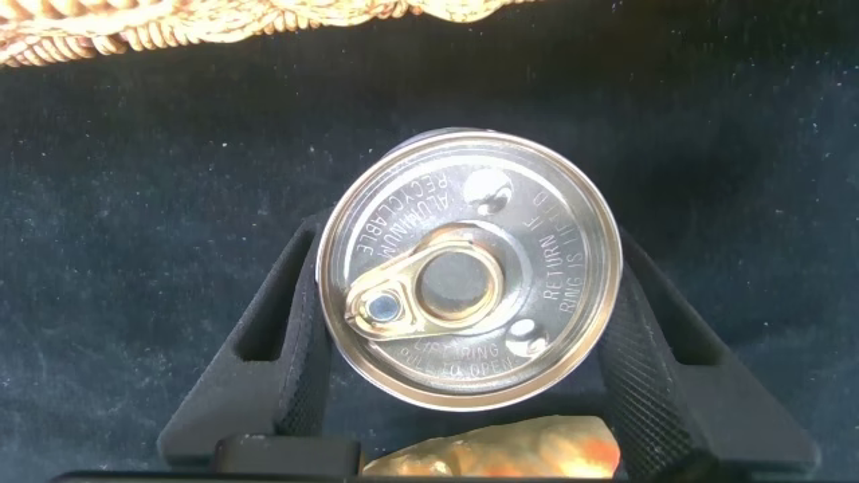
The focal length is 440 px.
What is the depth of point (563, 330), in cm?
10.5
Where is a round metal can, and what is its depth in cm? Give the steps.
Location: (470, 263)
Endpoints: (337, 205), (598, 335)
Span in pixels = √((598 - 337)² + (335 - 205)²) = 292 px
Physical span ≈ 6.9 cm
Distance = focal length × physical span / span in pixels = 440 × 6.9 / 292 = 10.4 cm
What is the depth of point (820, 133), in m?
0.114
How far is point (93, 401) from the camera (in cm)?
14.0
